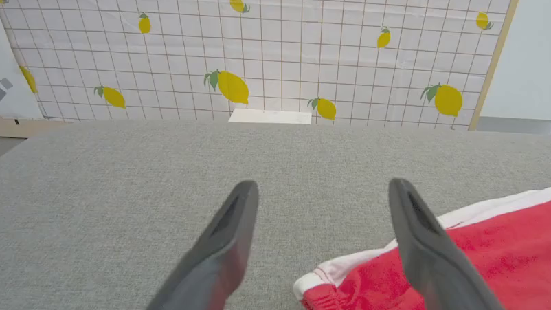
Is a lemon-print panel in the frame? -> Yes
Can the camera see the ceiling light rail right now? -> No
